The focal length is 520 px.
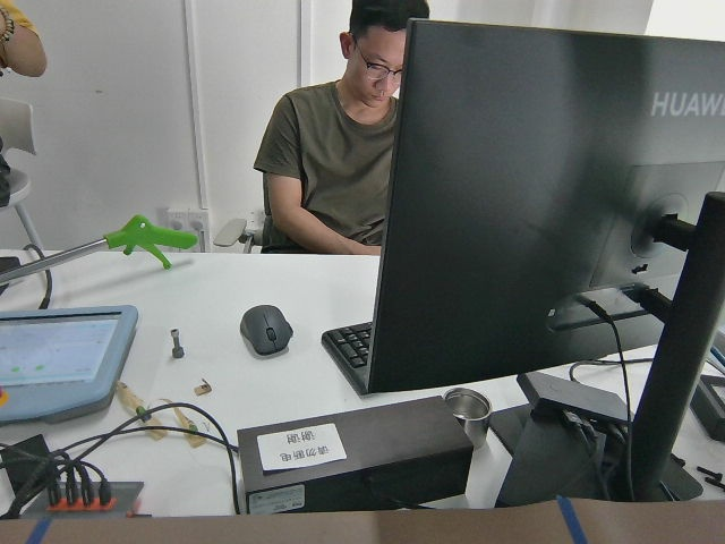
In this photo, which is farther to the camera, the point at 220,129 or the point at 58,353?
the point at 220,129

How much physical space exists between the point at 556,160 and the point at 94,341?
0.63 m

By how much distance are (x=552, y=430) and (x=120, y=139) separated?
6.725ft

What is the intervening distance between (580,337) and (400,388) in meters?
0.20

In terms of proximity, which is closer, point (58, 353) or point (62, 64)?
point (58, 353)

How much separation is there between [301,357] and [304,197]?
2.345 ft

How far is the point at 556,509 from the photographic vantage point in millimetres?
416

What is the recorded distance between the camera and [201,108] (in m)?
2.08

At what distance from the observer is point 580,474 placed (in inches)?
21.04

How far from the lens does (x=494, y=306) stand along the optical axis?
18.57 inches

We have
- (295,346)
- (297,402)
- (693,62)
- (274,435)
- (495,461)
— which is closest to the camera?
(693,62)

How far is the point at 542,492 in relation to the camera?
0.52 metres

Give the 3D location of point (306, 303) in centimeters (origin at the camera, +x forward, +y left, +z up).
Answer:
(89.0, 9.8, -5.6)

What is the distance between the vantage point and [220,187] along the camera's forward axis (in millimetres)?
2231

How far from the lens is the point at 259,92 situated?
2078 millimetres

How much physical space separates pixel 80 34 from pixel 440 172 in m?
2.06

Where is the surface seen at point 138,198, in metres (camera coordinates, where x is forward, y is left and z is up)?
(2.218, 0.953, 0.302)

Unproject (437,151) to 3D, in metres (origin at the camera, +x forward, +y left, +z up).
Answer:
(0.377, -0.053, 0.086)

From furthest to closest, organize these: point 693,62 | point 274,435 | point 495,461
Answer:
point 495,461 → point 274,435 → point 693,62

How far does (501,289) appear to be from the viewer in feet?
1.52

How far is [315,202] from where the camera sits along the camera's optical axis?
1.38m

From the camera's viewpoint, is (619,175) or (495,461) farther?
(495,461)

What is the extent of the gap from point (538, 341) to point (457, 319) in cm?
10.4
